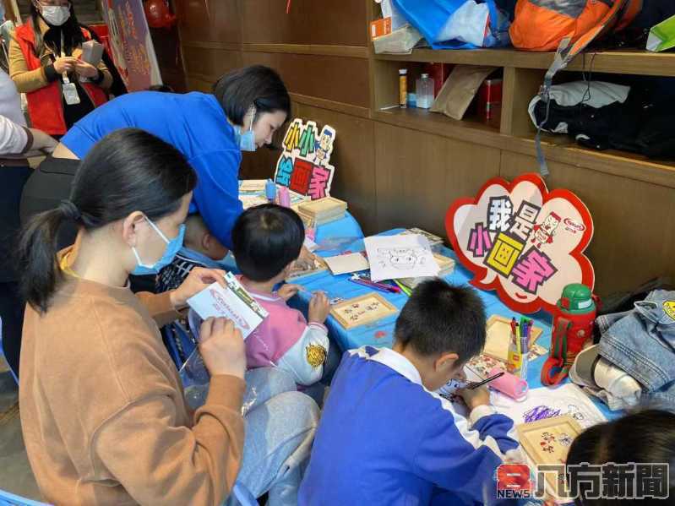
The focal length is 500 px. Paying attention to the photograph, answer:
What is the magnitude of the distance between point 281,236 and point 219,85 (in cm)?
64

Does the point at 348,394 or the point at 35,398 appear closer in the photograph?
the point at 35,398

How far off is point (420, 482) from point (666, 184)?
3.32ft

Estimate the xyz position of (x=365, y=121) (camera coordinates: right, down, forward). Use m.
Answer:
(0.14, -0.65, 2.48)

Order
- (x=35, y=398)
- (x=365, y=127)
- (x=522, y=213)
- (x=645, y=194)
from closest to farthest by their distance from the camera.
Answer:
(x=35, y=398), (x=645, y=194), (x=522, y=213), (x=365, y=127)

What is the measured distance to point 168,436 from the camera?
0.86 meters

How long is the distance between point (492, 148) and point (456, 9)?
51cm

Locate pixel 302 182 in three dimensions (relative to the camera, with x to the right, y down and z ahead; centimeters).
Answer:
(-21, -42, 294)

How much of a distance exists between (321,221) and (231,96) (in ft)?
2.89

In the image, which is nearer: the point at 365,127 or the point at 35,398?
the point at 35,398

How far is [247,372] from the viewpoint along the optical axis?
58.5 inches

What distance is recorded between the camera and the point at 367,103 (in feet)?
7.91

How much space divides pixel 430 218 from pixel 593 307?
0.99m

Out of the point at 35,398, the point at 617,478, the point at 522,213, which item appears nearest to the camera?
the point at 617,478

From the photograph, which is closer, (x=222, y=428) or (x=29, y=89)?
(x=222, y=428)

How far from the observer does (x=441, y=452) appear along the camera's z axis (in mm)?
1036

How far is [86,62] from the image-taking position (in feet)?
9.25

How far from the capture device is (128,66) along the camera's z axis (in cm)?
478

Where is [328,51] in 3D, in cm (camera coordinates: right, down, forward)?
(-5, -101, 254)

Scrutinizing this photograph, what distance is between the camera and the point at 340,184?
9.48 feet

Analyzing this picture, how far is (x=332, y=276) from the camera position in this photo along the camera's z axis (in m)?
2.05

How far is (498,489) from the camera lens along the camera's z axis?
39.9 inches

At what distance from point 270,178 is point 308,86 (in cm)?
88
